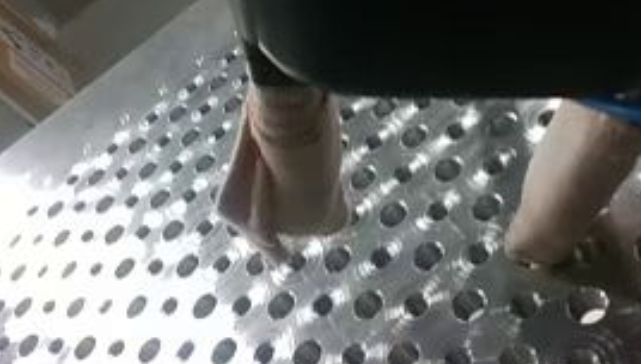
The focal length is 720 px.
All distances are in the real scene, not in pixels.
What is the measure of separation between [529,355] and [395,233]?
5.4cm

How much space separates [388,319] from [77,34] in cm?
220.2

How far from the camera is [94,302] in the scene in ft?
0.817

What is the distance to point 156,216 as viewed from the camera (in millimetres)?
261

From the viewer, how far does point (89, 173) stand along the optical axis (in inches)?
11.92

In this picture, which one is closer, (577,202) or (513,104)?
(577,202)

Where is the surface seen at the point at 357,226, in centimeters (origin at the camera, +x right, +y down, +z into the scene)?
(1.1, 1.3, 20.7)

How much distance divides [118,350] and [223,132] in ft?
0.279

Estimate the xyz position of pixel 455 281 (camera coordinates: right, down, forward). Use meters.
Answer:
(0.033, 0.025, 0.177)

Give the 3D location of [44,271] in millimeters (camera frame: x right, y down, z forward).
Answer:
(-99, 32, 276)

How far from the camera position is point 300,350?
19.1 centimetres

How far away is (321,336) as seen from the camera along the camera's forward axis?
0.190 meters

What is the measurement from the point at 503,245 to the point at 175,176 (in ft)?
0.450

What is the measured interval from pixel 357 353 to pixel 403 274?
0.023 metres

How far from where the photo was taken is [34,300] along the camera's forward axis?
10.54 inches

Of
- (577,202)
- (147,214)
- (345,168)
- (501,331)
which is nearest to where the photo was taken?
(577,202)

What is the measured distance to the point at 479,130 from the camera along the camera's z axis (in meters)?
0.204

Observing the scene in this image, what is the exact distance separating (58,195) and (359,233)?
0.153 meters

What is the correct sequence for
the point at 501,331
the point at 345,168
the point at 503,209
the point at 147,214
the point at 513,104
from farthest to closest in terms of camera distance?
the point at 147,214 > the point at 345,168 > the point at 513,104 > the point at 503,209 > the point at 501,331

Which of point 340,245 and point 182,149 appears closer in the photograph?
point 340,245

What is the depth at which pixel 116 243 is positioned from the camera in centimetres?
26.4

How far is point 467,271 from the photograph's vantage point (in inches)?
6.97

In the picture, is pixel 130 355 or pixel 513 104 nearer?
pixel 513 104
